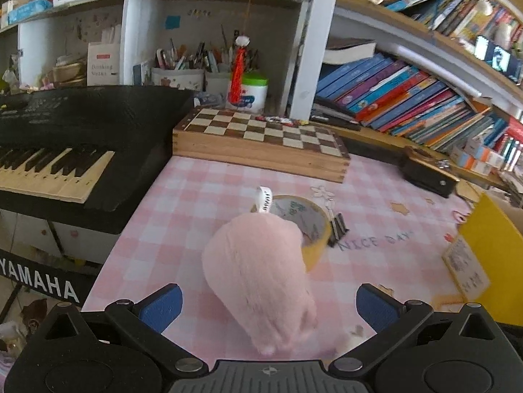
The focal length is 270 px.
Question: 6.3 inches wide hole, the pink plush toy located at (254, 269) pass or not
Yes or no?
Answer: yes

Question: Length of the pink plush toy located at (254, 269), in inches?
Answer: 4.0 inches

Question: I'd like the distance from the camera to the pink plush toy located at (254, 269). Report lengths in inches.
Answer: 7.1 inches

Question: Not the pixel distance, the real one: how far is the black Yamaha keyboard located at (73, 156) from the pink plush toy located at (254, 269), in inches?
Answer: 14.4 inches

